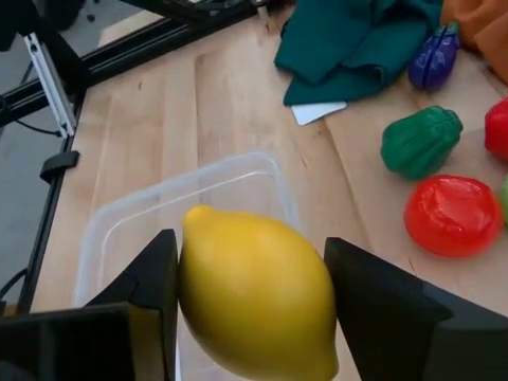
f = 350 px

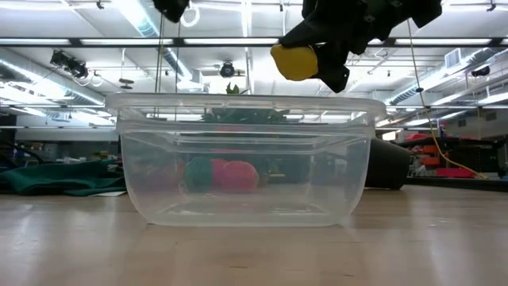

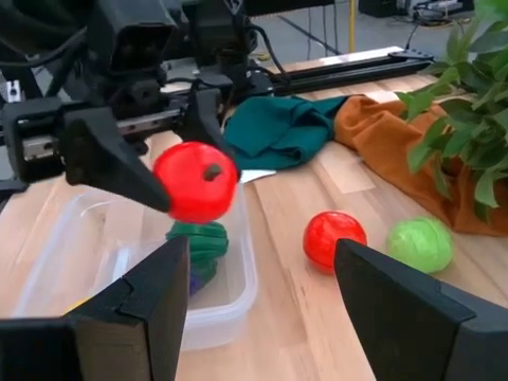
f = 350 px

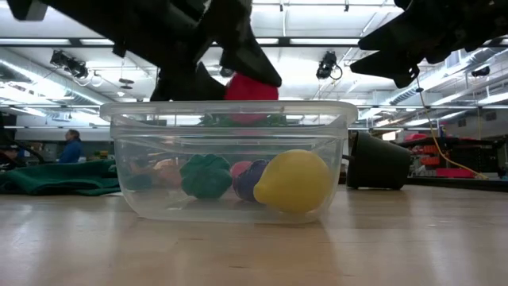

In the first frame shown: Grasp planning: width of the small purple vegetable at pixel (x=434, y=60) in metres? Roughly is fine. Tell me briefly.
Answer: Close to 0.03 meters.
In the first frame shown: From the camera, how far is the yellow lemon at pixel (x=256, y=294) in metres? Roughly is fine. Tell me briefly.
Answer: Somewhere near 0.08 meters.
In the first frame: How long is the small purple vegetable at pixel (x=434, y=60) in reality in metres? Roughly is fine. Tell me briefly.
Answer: Somewhere around 0.06 meters.
